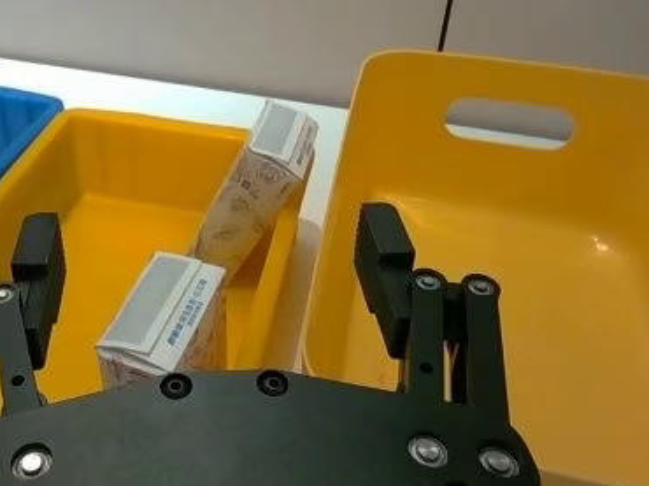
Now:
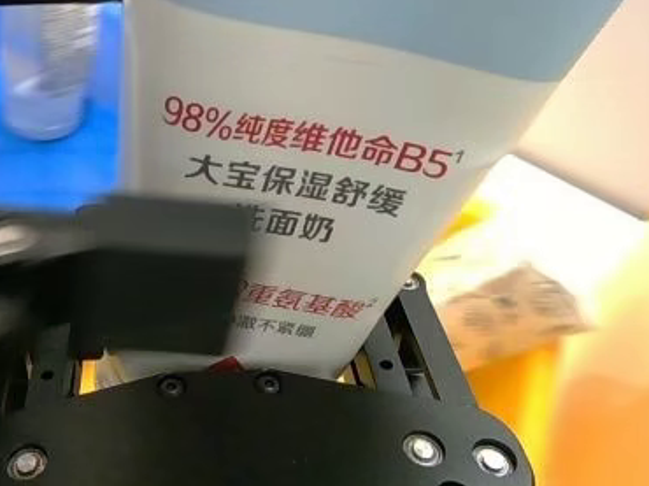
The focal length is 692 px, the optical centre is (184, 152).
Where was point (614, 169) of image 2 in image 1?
hidden
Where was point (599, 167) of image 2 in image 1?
hidden
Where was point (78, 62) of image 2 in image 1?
out of view
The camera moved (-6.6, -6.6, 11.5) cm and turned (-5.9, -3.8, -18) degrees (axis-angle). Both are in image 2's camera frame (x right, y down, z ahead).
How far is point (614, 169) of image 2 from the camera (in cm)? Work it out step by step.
Same point in image 1: hidden, so can't triangulate
Estimated depth ≈ 45.7 cm
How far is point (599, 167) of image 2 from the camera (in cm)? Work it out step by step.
Same point in image 1: hidden, so can't triangulate
Estimated depth ≈ 46.1 cm
